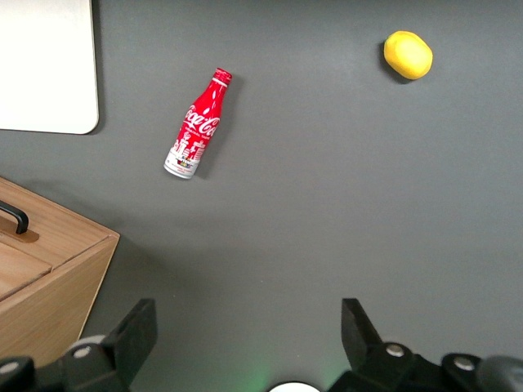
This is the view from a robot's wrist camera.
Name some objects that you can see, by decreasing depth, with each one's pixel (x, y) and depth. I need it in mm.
silver laptop: [48, 78]; 541 mm
red coca-cola bottle: [202, 119]; 495 mm
yellow lemon: [405, 52]; 457 mm
wooden drawer box: [52, 273]; 439 mm

